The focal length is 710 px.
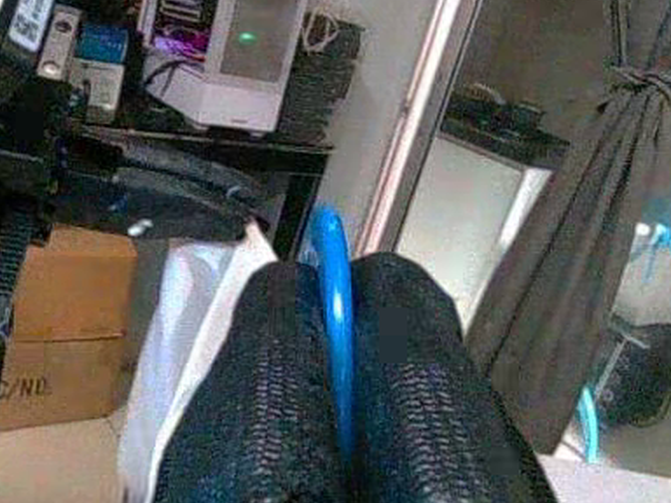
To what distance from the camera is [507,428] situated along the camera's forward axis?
6.8cm

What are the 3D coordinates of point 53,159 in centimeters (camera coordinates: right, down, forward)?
(-9.7, -3.1, 23.0)

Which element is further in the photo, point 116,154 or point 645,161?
point 645,161

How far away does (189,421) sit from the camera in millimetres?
66

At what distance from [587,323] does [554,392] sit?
140mm

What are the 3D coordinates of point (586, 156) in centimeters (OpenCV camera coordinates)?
(45.0, -17.4, 130.4)

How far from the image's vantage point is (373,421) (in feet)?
0.22

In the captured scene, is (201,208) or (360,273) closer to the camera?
(360,273)

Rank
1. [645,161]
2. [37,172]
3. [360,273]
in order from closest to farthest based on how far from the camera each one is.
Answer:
[360,273], [37,172], [645,161]

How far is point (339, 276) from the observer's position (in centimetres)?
8.3

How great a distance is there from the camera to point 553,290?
1341mm

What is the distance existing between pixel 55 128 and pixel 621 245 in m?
1.21

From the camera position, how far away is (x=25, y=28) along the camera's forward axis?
181mm

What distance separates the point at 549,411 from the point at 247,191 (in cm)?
119.4

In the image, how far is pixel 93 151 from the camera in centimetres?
24.9

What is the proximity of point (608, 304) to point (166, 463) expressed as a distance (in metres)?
1.34

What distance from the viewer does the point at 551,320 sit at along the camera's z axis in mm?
1335

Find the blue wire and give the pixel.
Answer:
[332,311]
